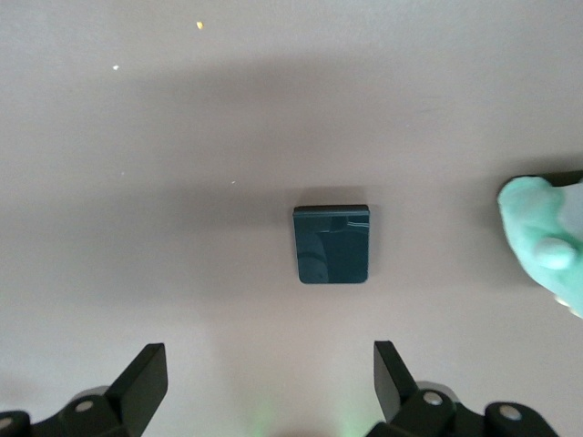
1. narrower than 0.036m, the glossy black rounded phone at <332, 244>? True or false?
false
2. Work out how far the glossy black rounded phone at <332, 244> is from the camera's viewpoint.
0.34m
